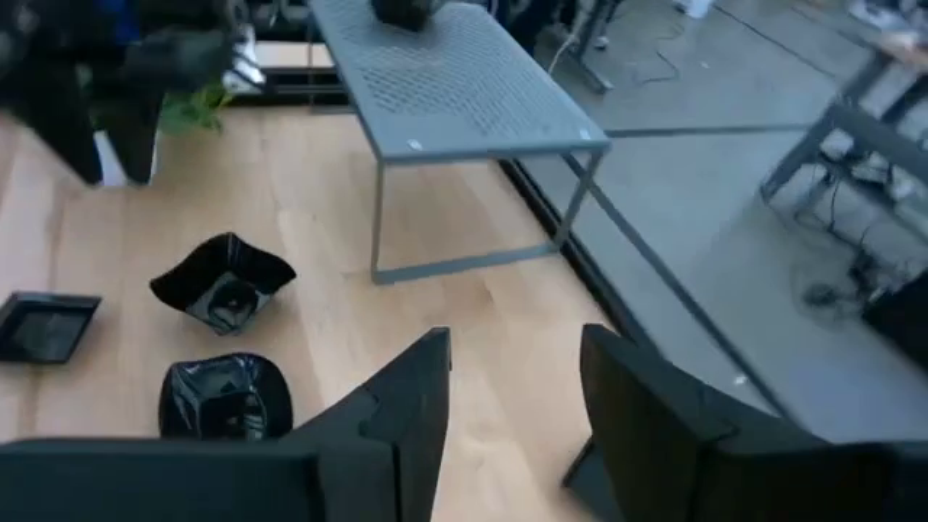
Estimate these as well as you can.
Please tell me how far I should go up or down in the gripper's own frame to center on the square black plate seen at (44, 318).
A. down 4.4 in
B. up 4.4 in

A. down 4.4 in

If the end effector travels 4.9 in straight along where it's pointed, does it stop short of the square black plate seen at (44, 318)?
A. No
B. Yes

B. Yes

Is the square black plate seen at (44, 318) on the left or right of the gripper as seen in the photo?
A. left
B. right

A. left

